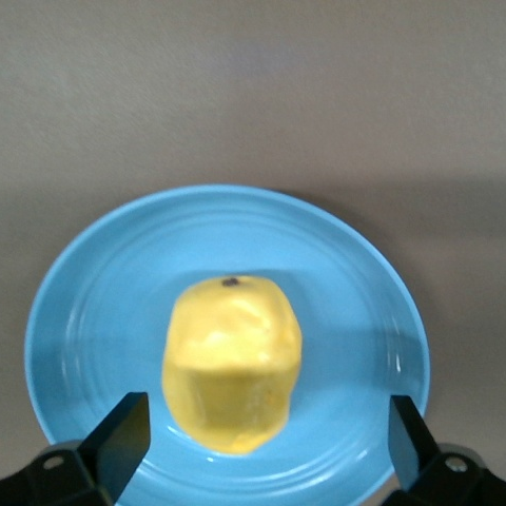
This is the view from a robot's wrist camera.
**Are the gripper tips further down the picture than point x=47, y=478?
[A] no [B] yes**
A

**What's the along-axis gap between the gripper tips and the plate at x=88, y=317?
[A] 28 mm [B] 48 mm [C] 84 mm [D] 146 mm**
B

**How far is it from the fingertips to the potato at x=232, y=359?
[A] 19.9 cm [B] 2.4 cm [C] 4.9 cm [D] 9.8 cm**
B

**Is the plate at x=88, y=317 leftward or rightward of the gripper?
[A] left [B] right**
A

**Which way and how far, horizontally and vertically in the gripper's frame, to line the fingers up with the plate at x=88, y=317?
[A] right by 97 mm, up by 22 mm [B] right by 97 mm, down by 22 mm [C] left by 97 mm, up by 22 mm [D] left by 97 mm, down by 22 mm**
C

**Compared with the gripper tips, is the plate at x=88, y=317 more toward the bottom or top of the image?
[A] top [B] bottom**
A

